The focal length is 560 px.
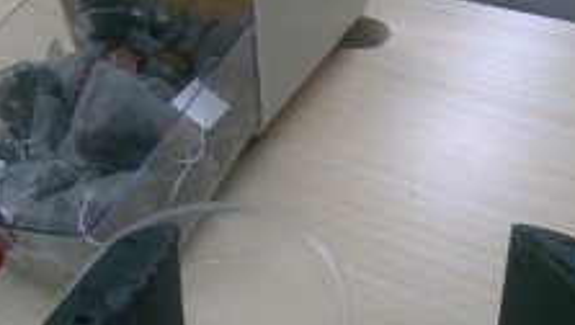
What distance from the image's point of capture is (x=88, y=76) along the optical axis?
0.828ft

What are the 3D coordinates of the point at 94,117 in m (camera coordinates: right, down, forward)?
(-0.080, -0.018, 0.234)

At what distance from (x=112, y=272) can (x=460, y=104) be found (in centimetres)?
30.3

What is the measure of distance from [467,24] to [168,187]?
285mm

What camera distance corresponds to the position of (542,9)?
1.810 meters

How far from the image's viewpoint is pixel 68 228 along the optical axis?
0.208 metres

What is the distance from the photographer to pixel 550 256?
0.086 m

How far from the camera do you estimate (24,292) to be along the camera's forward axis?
0.249 meters

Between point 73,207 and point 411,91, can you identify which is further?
point 411,91

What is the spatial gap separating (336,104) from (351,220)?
0.098m

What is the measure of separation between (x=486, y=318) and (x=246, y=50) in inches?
6.30

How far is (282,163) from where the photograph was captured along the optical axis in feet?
1.020

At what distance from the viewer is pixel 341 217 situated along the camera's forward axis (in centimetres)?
27.9

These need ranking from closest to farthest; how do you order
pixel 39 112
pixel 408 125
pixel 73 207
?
pixel 73 207
pixel 39 112
pixel 408 125

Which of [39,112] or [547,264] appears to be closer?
[547,264]

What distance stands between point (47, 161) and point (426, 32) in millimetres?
279

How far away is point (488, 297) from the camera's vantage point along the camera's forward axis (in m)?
0.242

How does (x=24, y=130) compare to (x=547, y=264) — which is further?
(x=24, y=130)

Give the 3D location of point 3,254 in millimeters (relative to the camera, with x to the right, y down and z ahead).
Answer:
(-120, 39, 233)

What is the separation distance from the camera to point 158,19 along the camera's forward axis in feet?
1.010

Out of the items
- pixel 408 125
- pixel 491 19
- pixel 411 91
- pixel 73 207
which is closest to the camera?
pixel 73 207

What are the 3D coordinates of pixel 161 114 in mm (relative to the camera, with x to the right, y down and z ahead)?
(-55, -20, 250)
